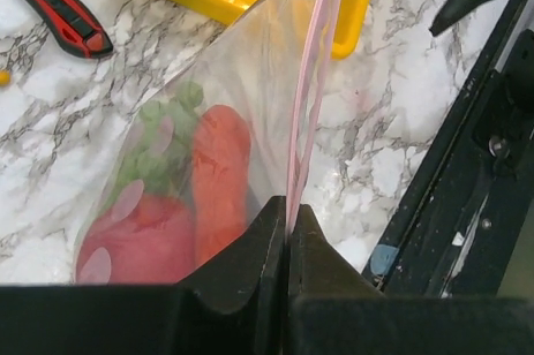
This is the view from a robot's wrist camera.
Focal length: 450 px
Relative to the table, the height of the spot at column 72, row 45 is 1.7 cm.
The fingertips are 28.3 cm off the table.
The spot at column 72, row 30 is 1.7 cm above the table.
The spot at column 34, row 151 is 0.0 cm above the table.
